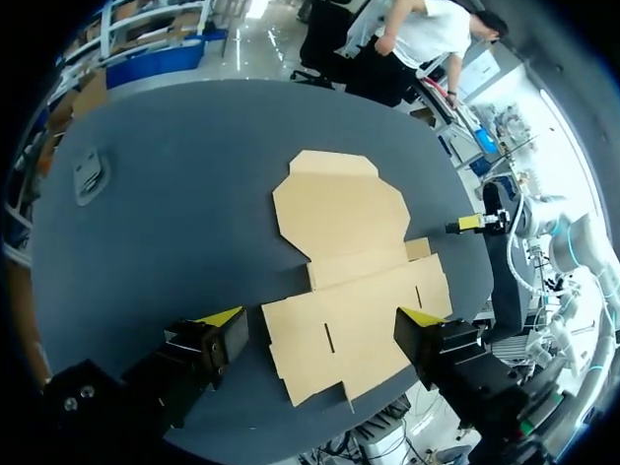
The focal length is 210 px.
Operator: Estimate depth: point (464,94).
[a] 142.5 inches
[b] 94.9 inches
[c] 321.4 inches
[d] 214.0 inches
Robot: b
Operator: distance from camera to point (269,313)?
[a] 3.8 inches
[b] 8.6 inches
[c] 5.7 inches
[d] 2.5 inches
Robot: b
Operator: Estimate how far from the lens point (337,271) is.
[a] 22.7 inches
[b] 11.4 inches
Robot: b
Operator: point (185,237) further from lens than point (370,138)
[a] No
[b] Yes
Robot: a
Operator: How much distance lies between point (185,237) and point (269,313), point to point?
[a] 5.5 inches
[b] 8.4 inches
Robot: a
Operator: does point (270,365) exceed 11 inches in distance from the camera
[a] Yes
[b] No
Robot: b
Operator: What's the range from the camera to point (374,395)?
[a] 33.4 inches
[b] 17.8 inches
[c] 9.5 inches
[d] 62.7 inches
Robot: c
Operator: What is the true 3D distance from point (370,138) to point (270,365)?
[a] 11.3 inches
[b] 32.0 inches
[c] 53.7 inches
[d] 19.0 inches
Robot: d
